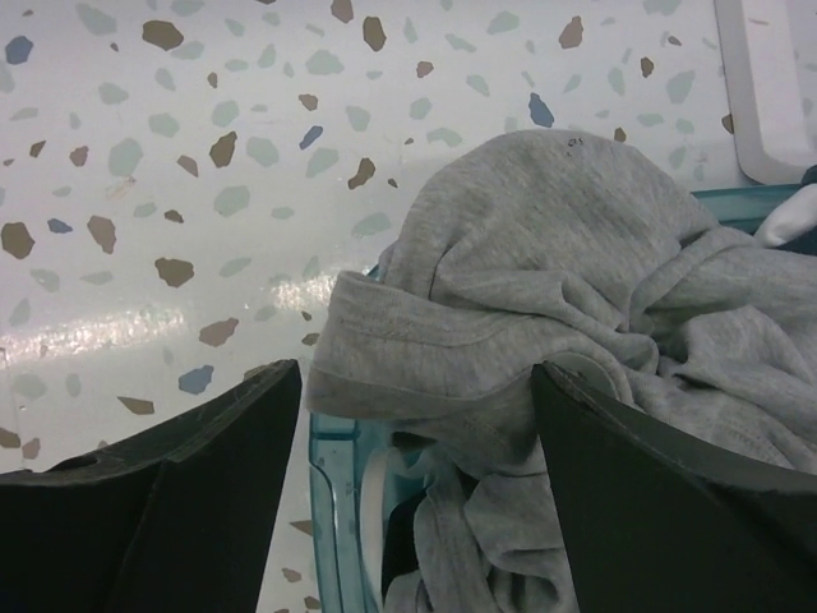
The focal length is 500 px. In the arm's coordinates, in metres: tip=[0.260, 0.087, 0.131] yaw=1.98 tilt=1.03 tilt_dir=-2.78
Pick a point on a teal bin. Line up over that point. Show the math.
Teal bin: at (345, 446)
Going straight down, the gripper lands at: (413, 374)
Offset right in the picture ≈ -0.022 m
Offset up in the picture ≈ -0.024 m
Picture right, in the arm's axes = (cos(yaw), sin(yaw)) = (cos(1.98), sin(1.98)) = (-0.398, 0.917)
Picture up, in the arm's axes = (-sin(yaw), cos(yaw)) = (-0.917, -0.398)
Move = offset right × picture right + offset up × picture up = -0.022 × (-0.398, 0.917) + (-0.024) × (-0.917, -0.398) = (0.031, -0.011) m
New position = tip + move = (0.260, 0.087) + (0.031, -0.011) = (0.291, 0.076) m
Distance to move = √(0.031² + (-0.011)²) = 0.033 m
Lined up already (within 0.02 m)? 0.033 ≥ 0.02, so no
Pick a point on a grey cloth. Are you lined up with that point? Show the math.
Grey cloth: at (549, 245)
Going straight down, the gripper lands at: (413, 374)
Offset right in the picture ≈ 0.046 m
Offset up in the picture ≈ 0.043 m
Picture right, in the arm's axes = (cos(yaw), sin(yaw)) = (cos(1.98), sin(1.98)) = (-0.398, 0.917)
Picture up, in the arm's axes = (-sin(yaw), cos(yaw)) = (-0.917, -0.398)
Move = offset right × picture right + offset up × picture up = 0.046 × (-0.398, 0.917) + 0.043 × (-0.917, -0.398) = (-0.058, 0.025) m
New position = tip + move = (0.260, 0.087) + (-0.058, 0.025) = (0.202, 0.112) m
Distance to move = √((-0.058)² + 0.025²) = 0.063 m
Lined up (within 0.02 m)? 0.063 ≥ 0.02, so no
